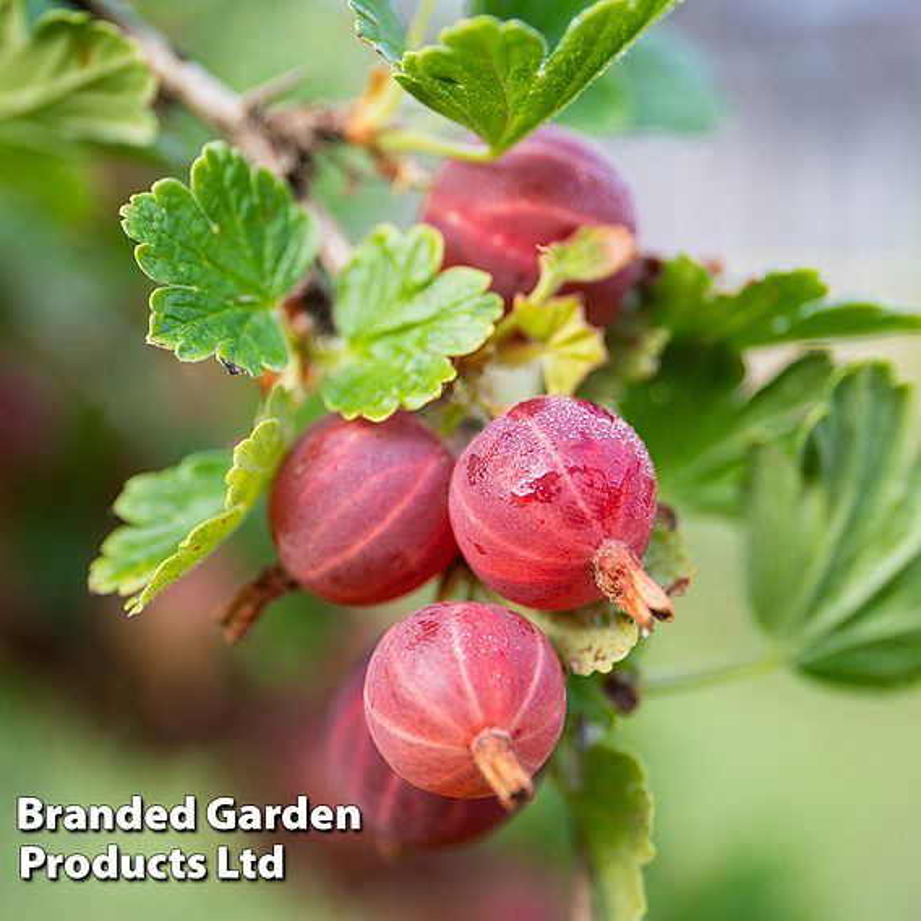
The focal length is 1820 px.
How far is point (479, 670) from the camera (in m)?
0.152
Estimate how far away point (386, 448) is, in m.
0.170
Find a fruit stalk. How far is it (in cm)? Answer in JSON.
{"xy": [631, 586], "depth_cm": 15.0}
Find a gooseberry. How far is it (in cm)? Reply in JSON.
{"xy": [560, 508], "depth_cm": 15.4}
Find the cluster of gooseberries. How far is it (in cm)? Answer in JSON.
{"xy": [484, 509], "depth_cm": 15.6}
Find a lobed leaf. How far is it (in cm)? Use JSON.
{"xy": [221, 260], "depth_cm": 17.6}
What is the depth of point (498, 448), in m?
0.157
